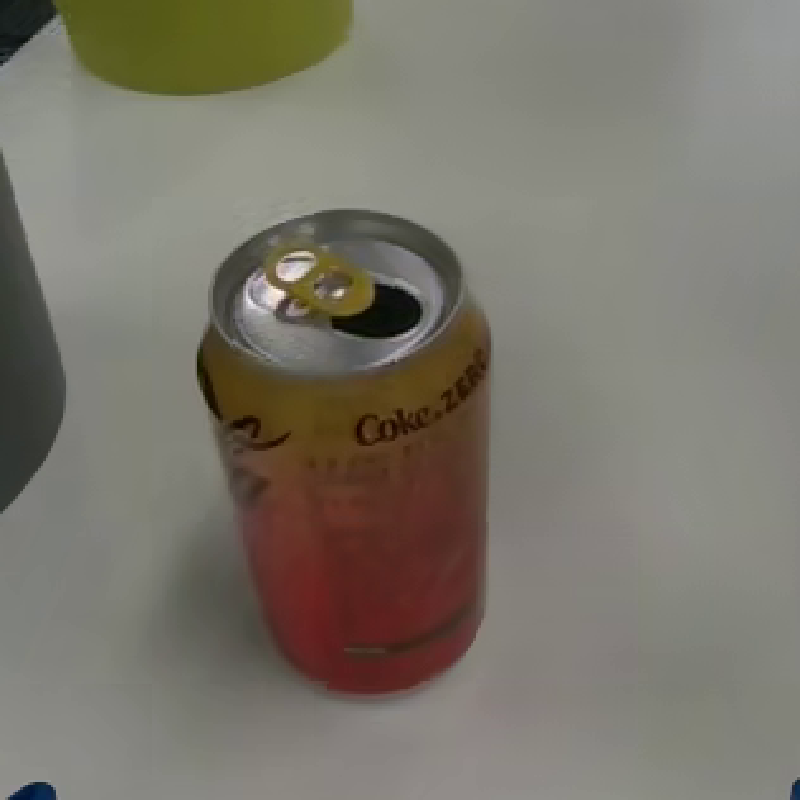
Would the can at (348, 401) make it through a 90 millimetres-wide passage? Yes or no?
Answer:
yes
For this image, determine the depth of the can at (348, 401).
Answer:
Looks like 200 millimetres.
